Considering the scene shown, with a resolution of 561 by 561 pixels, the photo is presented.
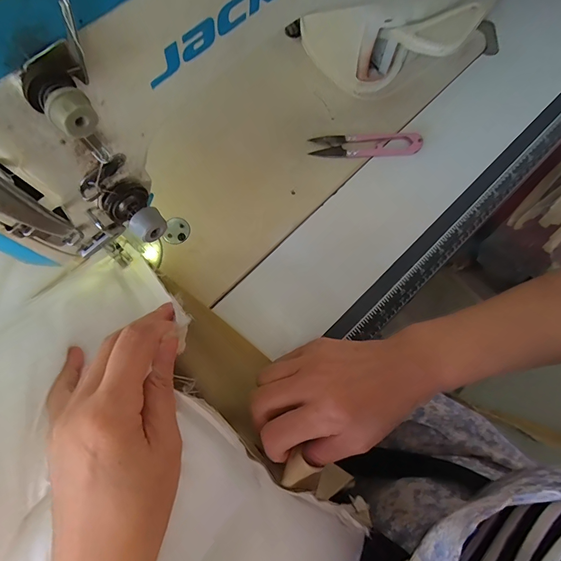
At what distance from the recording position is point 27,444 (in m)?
0.203

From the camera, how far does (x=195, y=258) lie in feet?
1.044

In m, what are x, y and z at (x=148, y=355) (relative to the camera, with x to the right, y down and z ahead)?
(-0.069, 0.039, 0.191)

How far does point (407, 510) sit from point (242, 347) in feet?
0.732

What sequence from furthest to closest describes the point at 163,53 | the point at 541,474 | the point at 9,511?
the point at 541,474 > the point at 9,511 > the point at 163,53

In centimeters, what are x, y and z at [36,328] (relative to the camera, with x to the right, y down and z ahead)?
(-15.8, 3.1, 23.5)

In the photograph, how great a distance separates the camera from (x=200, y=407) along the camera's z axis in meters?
0.223

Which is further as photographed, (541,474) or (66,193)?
(541,474)

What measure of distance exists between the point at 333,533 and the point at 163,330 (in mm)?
204

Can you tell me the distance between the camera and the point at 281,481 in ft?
0.811

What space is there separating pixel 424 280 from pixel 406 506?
0.215 meters

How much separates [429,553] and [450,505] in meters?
0.153

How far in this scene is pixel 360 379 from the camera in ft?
0.769

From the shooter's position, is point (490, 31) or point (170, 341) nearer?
point (170, 341)

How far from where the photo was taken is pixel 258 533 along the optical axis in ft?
0.816

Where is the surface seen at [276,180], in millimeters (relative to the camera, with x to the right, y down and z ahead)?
(-4, -92, 337)

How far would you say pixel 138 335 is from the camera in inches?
7.42

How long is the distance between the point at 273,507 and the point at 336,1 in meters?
0.319

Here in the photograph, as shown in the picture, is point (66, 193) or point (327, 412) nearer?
point (66, 193)

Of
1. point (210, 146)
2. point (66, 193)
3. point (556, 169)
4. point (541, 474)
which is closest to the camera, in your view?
point (66, 193)

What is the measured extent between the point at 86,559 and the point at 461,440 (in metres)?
0.377

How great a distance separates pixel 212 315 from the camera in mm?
303

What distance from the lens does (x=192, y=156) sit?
1.126 feet
